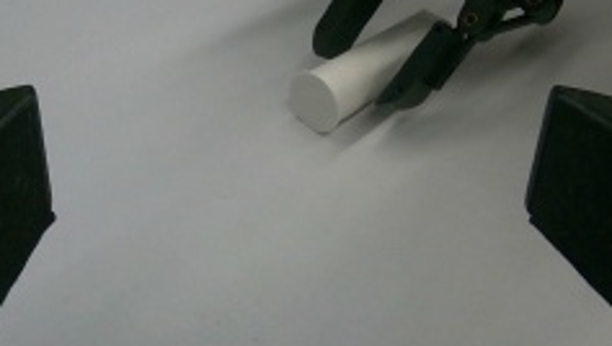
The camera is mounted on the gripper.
> what is distance of the white tube at column 347, row 73 to the camera
Report lengths in centimeters. Number only.
23
> What distance separates the spot at pixel column 370, row 132 from the camera (centimeters)? Number only.
25
> The spot at pixel column 481, row 52 vs the spot at pixel column 602, row 194: is the first one nearer the camera? (Y/N)
N.
> how far away is the spot at pixel column 316, row 236 from the camera in this shot
Report lengths in centimeters. Number only.
21
> Estimate depth: the spot at pixel column 360, row 321. Report lengths in centimeters. Number only.
19
